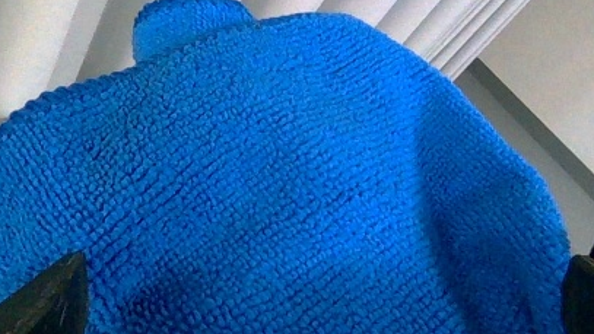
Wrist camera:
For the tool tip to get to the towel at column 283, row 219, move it 0.006 meters to the left, 0.001 meters up and 0.016 meters forward.
